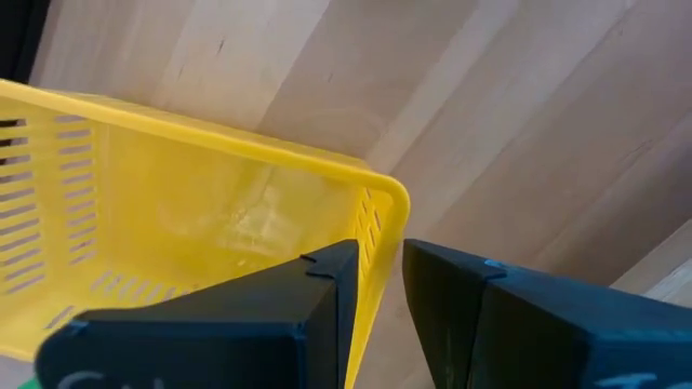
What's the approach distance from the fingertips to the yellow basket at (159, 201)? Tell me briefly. Approx. 77 mm.
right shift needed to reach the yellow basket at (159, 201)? nope
